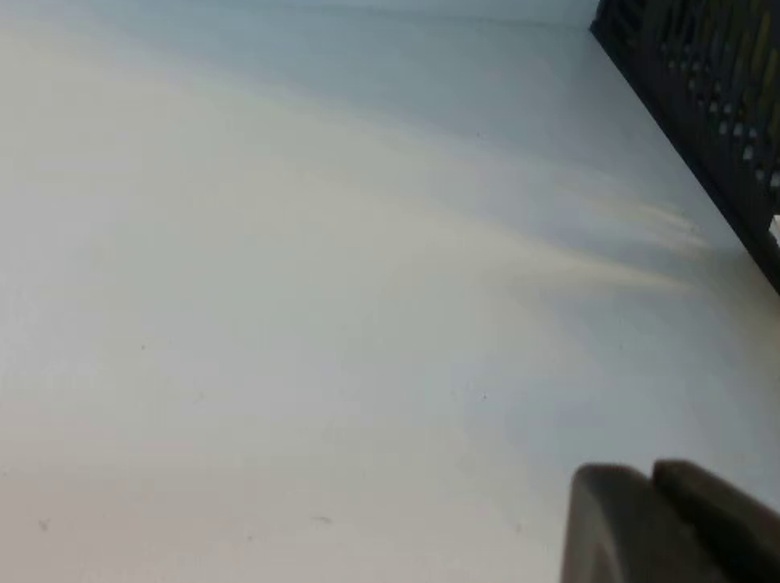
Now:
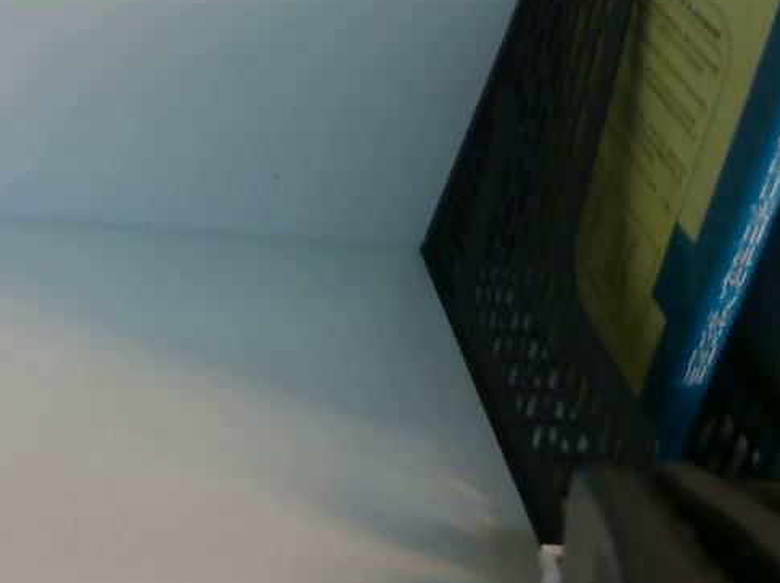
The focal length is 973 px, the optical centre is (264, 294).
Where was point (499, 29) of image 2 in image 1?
out of view
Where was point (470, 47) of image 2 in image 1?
out of view
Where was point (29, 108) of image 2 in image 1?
out of view
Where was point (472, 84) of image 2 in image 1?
out of view
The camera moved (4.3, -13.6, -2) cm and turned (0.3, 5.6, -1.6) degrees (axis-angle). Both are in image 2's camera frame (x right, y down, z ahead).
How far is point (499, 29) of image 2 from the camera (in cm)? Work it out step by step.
In image 1: out of view, so can't triangulate
Depth by eye ≈ 59.4 cm
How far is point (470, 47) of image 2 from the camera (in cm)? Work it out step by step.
In image 1: out of view, so can't triangulate
Depth by eye ≈ 59.9 cm
